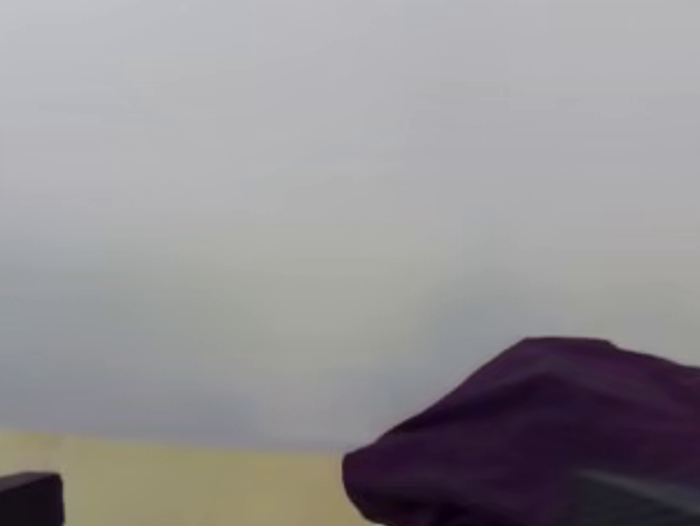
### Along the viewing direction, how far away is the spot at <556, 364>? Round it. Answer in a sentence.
The distance from the camera to the spot at <556, 364> is 44 cm.

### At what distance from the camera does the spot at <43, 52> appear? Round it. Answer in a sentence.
The distance from the camera to the spot at <43, 52> is 59 cm.

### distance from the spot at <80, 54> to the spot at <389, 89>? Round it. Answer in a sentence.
The actual distance between the spot at <80, 54> and the spot at <389, 89> is close to 24 cm.

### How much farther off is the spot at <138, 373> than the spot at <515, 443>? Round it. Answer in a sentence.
Subtracting the depth of the spot at <515, 443> from that of the spot at <138, 373> gives 31 cm.

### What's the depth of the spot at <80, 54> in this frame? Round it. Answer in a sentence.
The range from the camera to the spot at <80, 54> is 59 cm.

